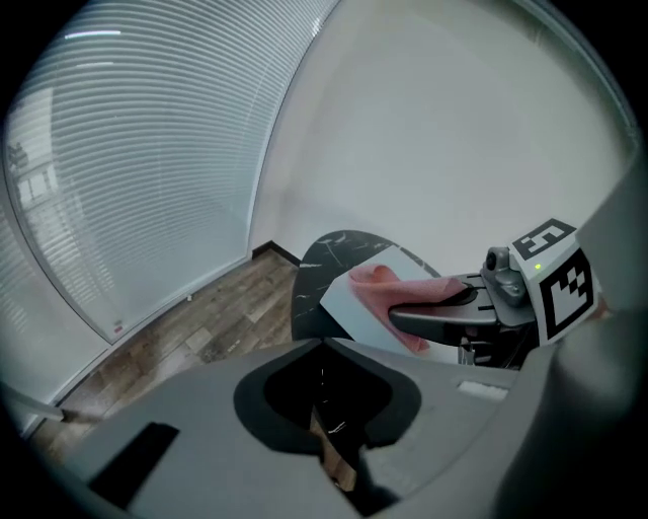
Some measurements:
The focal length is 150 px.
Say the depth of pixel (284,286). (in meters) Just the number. 1.125
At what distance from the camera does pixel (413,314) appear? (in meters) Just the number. 0.126
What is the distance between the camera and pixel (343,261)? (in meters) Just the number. 0.373
